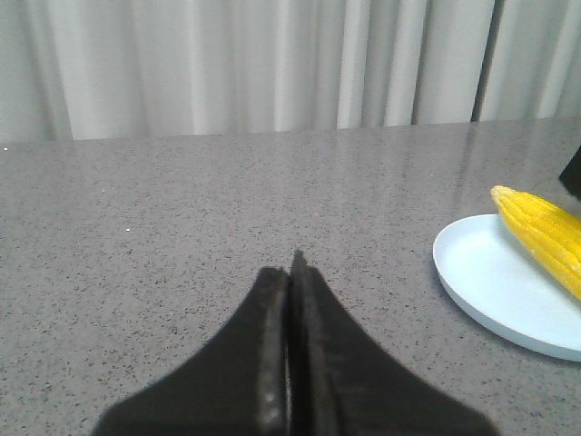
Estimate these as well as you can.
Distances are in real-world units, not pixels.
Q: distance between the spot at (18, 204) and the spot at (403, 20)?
About 23.3 inches

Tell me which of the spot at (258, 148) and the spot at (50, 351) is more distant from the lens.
The spot at (258, 148)

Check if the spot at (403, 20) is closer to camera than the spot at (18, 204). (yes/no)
No

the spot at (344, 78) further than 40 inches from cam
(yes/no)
No

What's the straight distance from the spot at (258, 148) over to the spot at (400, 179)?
About 8.5 inches

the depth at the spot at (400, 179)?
About 22.5 inches

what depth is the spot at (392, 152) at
About 25.9 inches

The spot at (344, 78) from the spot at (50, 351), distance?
About 22.3 inches

